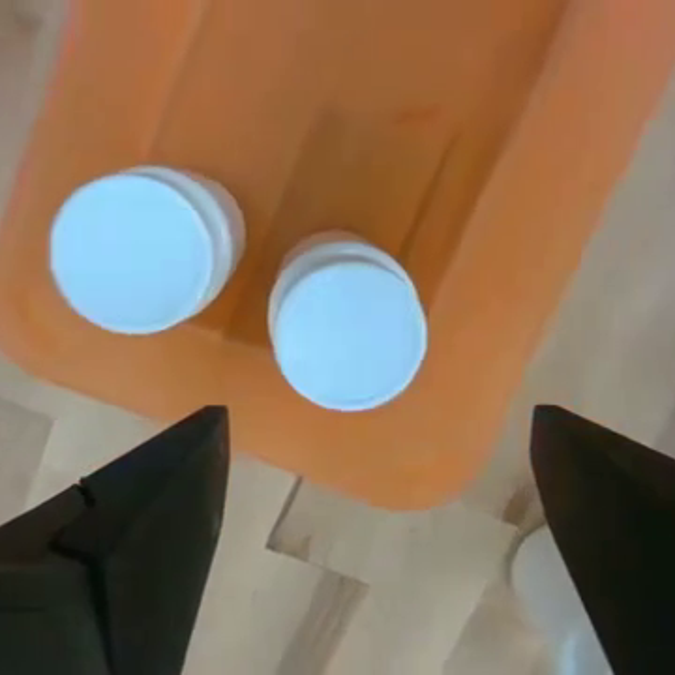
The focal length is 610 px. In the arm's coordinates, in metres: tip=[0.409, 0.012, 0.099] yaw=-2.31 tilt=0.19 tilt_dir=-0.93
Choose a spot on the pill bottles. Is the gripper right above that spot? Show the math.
Pill bottles: at (345, 332)
Spot straight below the gripper: (376, 387)
Offset right in the image ~ -0.007 m
Offset up in the image ~ 0.014 m
Image right, in the arm's axes = (cos(yaw), sin(yaw)) = (cos(-2.31), sin(-2.31)) = (-0.674, -0.739)
Image up, in the arm's axes = (-sin(yaw), cos(yaw)) = (0.739, -0.674)
Move = offset right * image right + offset up * image up = -0.007 * (-0.674, -0.739) + 0.014 * (0.739, -0.674) = (0.015, -0.004) m
Goal = tip + move = (0.409, 0.012) + (0.015, -0.004) = (0.424, 0.008) m
Distance to move = sqrt(0.015**2 + (-0.004)**2) = 0.016 m
Lined up (within 0.02 m)? 0.016 < 0.02, so yes
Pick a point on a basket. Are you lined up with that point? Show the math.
Basket: at (529, 224)
Spot straight below the gripper: (376, 387)
Offset right in the image ~ 0.060 m
Offset up in the image ~ 0.040 m
Image right, in the arm's axes = (cos(yaw), sin(yaw)) = (cos(-2.31), sin(-2.31)) = (-0.674, -0.739)
Image up, in the arm's axes = (-sin(yaw), cos(yaw)) = (0.739, -0.674)
Move = offset right * image right + offset up * image up = 0.060 * (-0.674, -0.739) + 0.040 * (0.739, -0.674) = (-0.011, -0.071) m
Goal = tip + move = (0.409, 0.012) + (-0.011, -0.071) = (0.398, -0.059) m
Distance to move = sqrt((-0.011)**2 + (-0.071)**2) = 0.072 m
Lined up (within 0.02 m)? 0.072 >= 0.02, so no
